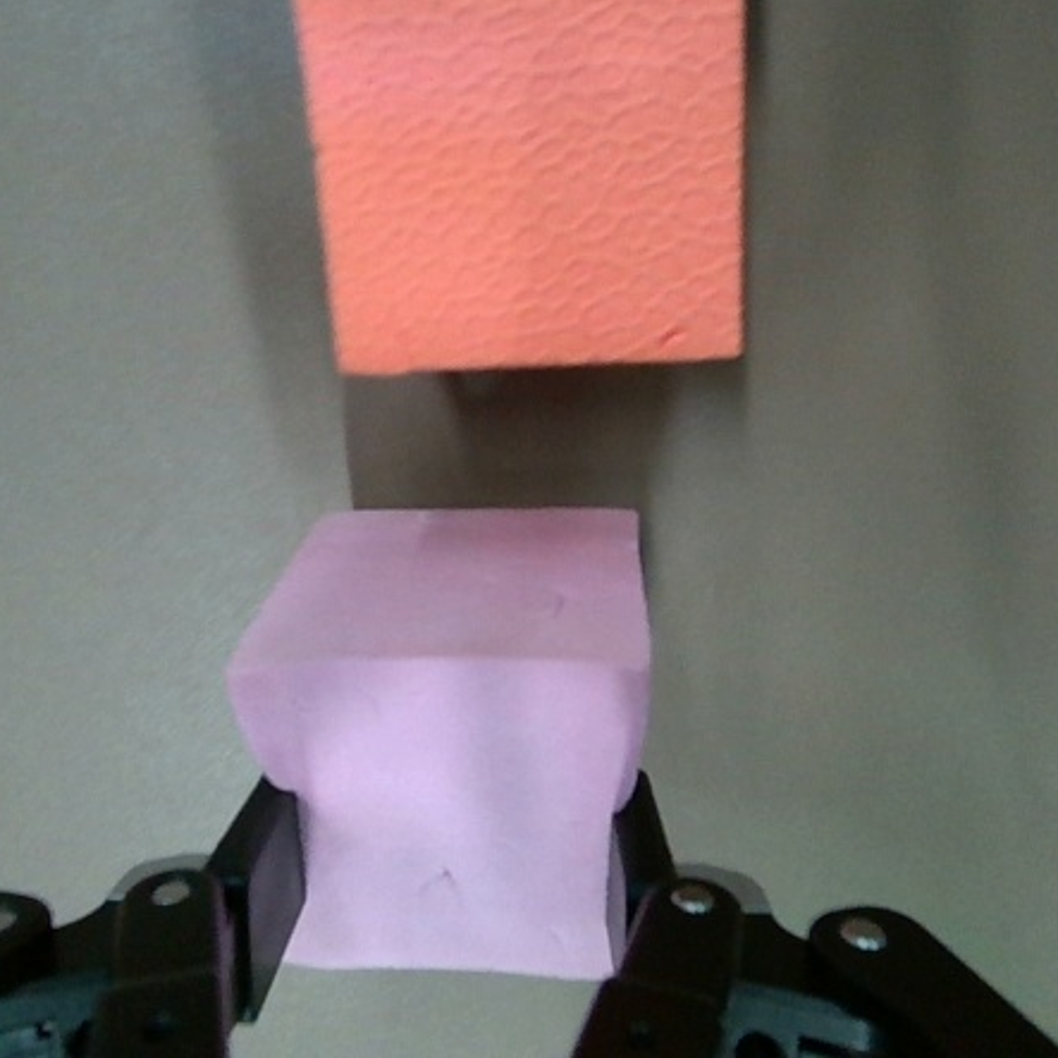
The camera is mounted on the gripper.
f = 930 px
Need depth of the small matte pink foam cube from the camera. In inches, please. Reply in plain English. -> 5.2 inches from the camera.
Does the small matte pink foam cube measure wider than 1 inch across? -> yes
